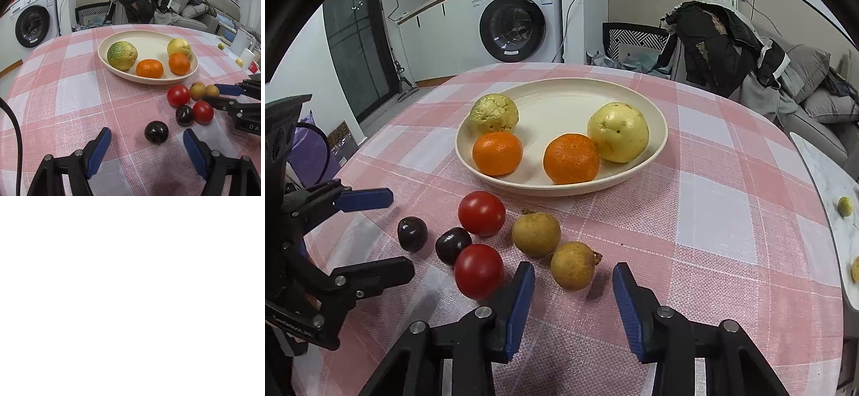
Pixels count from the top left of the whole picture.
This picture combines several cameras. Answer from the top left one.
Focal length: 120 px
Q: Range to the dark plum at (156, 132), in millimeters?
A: 112 millimeters.
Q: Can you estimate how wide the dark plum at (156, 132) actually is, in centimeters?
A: 2.5 centimeters.
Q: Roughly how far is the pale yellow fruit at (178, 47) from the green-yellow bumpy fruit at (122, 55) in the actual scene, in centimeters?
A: 10.6 centimeters.
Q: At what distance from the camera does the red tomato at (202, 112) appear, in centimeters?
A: 13.2 centimeters.
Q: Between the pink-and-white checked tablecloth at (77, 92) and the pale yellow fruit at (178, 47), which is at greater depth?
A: The pale yellow fruit.
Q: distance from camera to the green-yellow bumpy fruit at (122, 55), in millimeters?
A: 154 millimeters.
